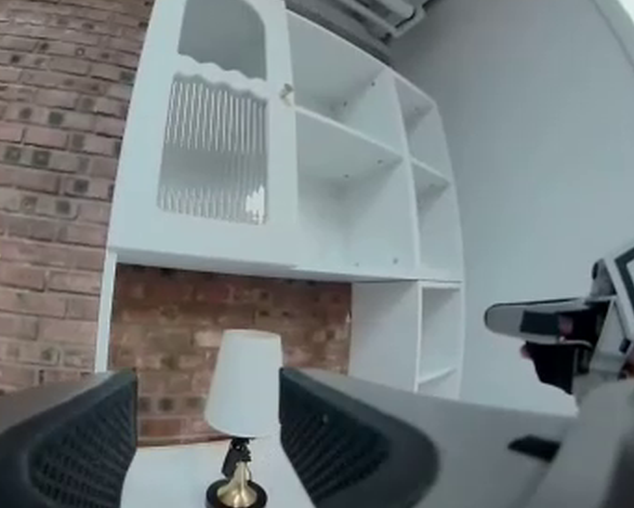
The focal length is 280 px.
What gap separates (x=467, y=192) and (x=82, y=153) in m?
1.49

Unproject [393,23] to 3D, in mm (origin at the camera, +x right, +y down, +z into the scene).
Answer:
(504, -1189, 1309)

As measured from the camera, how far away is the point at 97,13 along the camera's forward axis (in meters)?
0.51

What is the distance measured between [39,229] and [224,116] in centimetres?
50.1

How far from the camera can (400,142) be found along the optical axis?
805mm

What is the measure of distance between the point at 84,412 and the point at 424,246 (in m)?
1.09

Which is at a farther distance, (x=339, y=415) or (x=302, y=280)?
(x=302, y=280)

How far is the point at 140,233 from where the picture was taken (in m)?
0.32

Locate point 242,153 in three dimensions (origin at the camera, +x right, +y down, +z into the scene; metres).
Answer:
(-0.115, -0.167, 0.438)

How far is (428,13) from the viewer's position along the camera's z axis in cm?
137.7

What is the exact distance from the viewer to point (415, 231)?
0.78 m

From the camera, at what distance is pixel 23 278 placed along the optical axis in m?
0.39

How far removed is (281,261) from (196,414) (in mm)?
513

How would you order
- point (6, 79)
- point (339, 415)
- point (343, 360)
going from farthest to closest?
point (343, 360)
point (6, 79)
point (339, 415)

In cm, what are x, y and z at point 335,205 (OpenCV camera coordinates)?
(6.3, -15.5, 93.9)

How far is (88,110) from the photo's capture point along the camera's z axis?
505mm

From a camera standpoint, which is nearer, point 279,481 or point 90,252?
point 90,252

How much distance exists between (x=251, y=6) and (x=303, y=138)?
1.098 ft

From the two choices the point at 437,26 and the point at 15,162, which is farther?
the point at 437,26

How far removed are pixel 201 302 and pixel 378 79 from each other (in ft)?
2.86

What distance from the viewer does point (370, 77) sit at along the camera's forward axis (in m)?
0.87

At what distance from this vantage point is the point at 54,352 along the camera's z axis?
1.416ft

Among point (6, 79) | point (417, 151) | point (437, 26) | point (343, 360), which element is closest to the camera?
point (6, 79)
